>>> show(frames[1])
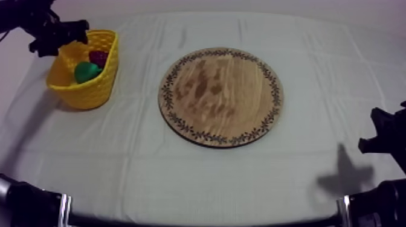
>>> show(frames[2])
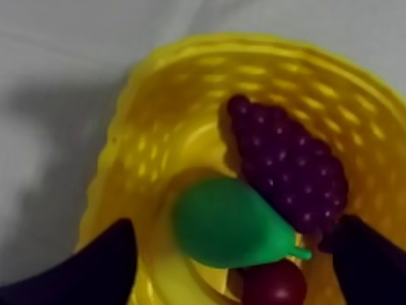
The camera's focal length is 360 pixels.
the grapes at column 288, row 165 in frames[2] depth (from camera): 25.1 cm
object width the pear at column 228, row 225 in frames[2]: 7.9 cm
